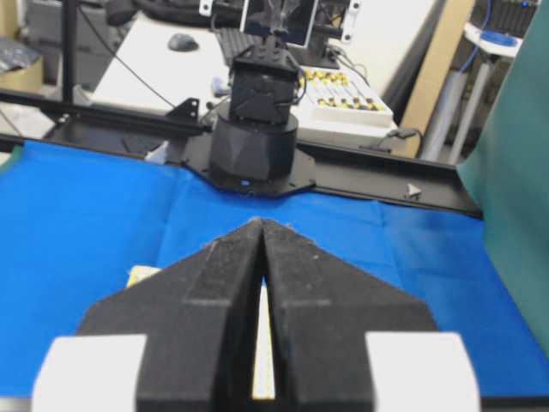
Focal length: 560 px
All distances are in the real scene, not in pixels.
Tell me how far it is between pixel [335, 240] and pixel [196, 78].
25.0 in
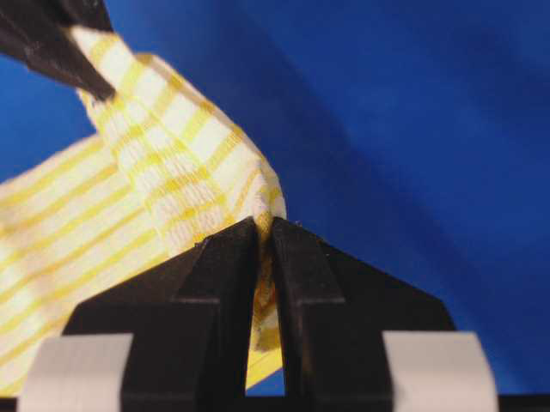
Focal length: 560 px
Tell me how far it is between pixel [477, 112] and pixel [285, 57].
3.8 in
